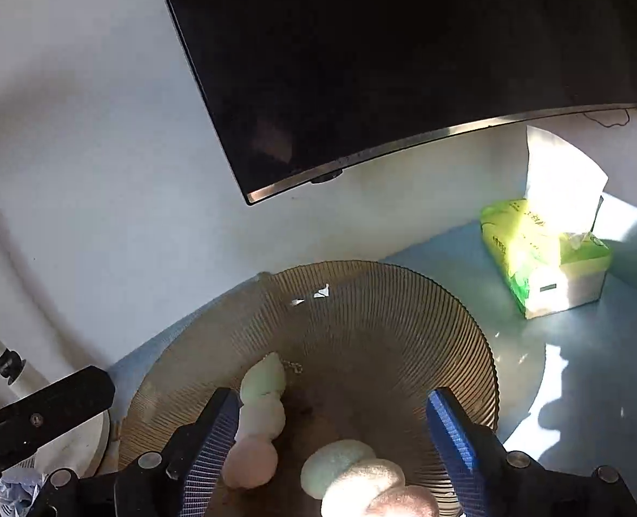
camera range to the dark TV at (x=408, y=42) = 8.4in
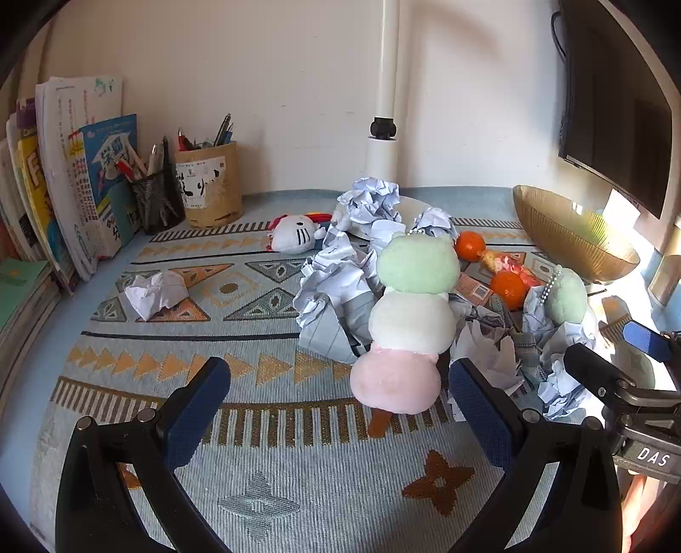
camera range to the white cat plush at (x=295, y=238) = 10.5in
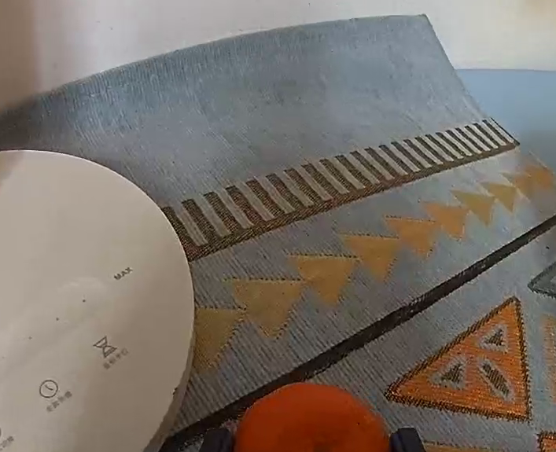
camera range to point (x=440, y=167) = 10.1in
